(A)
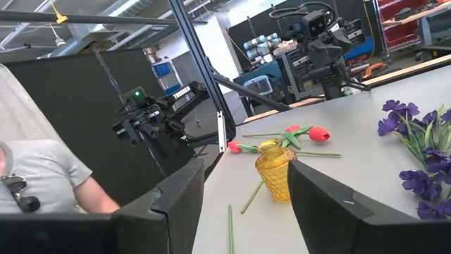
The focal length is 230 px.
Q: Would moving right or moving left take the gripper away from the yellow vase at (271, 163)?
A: left
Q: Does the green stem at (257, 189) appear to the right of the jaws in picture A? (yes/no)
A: yes
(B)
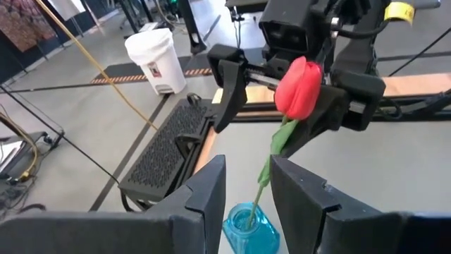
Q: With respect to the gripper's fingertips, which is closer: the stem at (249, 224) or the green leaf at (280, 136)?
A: green leaf
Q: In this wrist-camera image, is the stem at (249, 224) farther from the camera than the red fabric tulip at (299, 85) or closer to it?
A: farther
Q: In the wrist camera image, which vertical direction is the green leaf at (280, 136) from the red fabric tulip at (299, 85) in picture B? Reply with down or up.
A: down
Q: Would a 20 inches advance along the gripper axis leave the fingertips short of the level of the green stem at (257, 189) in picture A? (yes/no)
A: no
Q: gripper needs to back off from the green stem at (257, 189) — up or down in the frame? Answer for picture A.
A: up
